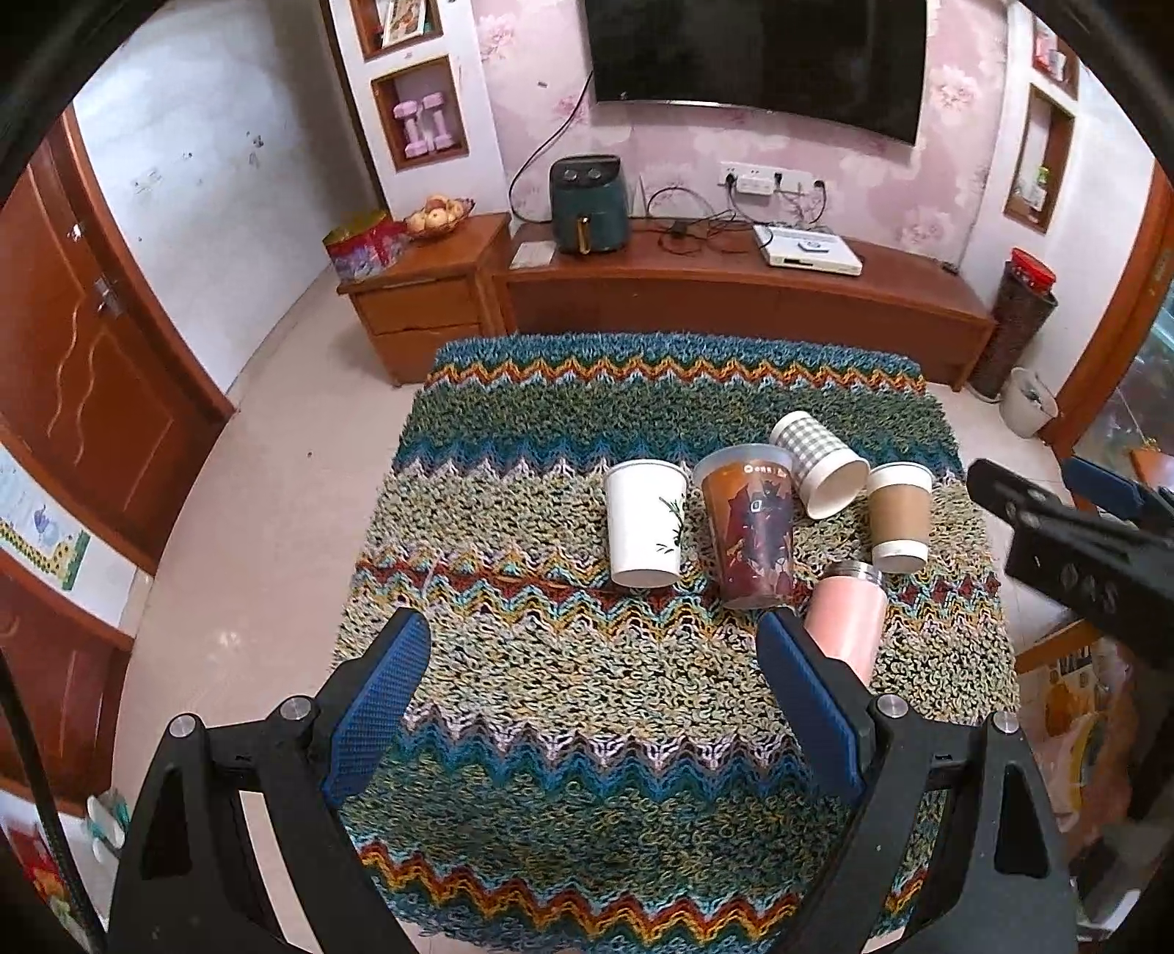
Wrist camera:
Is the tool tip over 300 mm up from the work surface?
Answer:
no
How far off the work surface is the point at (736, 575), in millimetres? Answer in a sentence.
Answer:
It's 51 mm up.
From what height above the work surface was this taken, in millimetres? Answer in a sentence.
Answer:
It's 354 mm up.
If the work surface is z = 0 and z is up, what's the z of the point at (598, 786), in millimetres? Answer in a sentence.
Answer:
Its height is 0 mm.
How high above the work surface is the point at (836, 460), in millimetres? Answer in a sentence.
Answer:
It's 64 mm up.
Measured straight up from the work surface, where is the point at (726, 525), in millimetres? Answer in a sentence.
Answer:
Its height is 58 mm.
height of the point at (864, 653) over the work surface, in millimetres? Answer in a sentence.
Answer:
Its height is 60 mm.
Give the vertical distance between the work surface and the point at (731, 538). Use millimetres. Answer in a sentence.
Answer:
Its height is 56 mm.
